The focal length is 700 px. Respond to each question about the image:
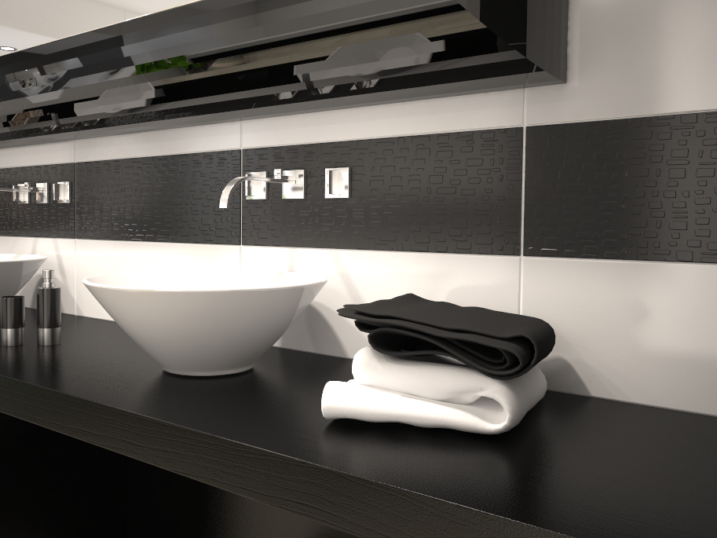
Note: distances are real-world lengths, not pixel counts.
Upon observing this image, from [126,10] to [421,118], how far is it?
883 mm

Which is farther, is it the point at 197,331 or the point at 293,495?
the point at 197,331

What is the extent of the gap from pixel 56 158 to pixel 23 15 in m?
0.56

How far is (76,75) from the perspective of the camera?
80.7 inches

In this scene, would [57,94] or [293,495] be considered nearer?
[293,495]

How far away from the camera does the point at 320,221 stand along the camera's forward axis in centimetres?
183

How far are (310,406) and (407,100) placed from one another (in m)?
0.76

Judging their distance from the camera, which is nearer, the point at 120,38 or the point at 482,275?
the point at 482,275

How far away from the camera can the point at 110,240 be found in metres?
2.40

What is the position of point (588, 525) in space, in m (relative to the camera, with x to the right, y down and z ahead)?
(0.27, 0.30, 0.82)

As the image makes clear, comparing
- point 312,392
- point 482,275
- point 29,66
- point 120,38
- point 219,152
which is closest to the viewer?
point 312,392

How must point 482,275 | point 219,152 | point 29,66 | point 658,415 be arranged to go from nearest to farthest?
point 658,415, point 482,275, point 219,152, point 29,66

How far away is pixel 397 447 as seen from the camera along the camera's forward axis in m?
1.09

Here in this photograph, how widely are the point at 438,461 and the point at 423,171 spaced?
80 cm

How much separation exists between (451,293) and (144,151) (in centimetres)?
120

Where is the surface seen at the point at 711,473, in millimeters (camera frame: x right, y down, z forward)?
(496, 287, 997)

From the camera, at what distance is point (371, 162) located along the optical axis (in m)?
1.73

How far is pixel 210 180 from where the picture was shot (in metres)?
2.07

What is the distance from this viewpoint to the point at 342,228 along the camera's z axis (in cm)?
179

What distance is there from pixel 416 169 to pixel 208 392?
0.70 metres

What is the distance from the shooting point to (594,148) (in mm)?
1401

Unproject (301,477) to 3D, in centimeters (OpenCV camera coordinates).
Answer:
(-8, 30, 102)

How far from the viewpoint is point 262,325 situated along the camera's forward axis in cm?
149
